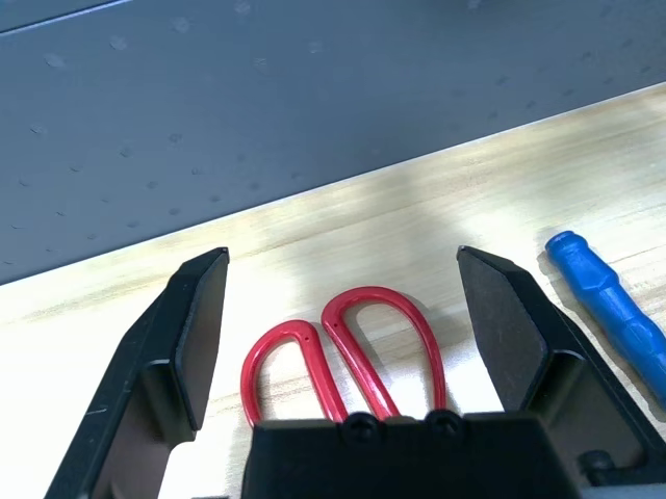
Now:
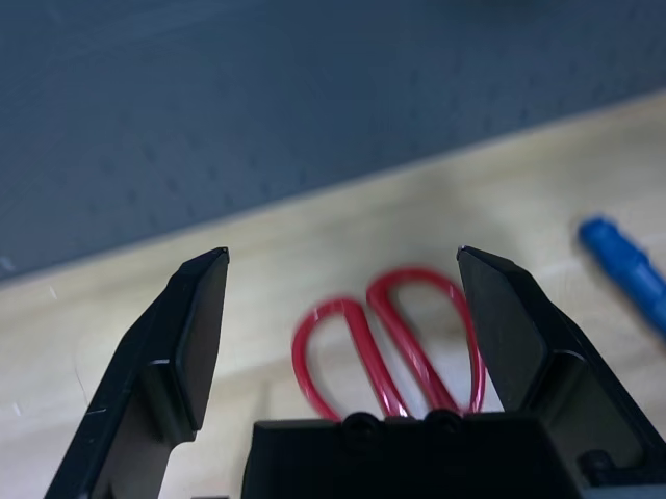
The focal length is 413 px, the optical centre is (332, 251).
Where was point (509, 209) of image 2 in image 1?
[475, 220]
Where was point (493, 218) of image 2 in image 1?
[459, 230]
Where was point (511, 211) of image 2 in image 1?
[478, 222]
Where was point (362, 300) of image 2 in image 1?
[318, 323]
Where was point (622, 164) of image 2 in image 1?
[595, 171]
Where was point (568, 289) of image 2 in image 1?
hidden
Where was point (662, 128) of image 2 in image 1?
[636, 131]
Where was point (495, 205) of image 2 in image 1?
[461, 215]
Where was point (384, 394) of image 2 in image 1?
hidden
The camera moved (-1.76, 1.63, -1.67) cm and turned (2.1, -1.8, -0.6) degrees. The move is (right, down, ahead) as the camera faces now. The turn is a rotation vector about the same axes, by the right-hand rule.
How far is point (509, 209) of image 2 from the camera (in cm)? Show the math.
In image 1: (475, 220)
Lens distortion: small
Without the rotation = (475, 220) rotated by (-2.1, 1.8, 0.6) degrees = (490, 237)
Disparity in y = 237 - 209 = 28 px
Pixels from centre = 237 - 251 = -14 px
Depth = (focal length * move down - pixels from centre * move ahead) / disparity = (413 * 1.63 - (-14) * (-1.67)) / 28 = (673.19 - 23.38) / 28 = 649.81 / 28 = 23.2 cm
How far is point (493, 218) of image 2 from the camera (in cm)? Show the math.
In image 1: (459, 230)
Lens distortion: small
Without the rotation = (459, 230) rotated by (-2.1, 1.8, 0.6) degrees = (473, 246)
Disparity in y = 246 - 218 = 28 px
Pixels from centre = 246 - 251 = -5 px
Depth = (focal length * move down - pixels from centre * move ahead) / disparity = (413 * 1.63 - (-5) * (-1.67)) / 28 = (673.19 - 8.35) / 28 = 664.84 / 28 = 23.7 cm
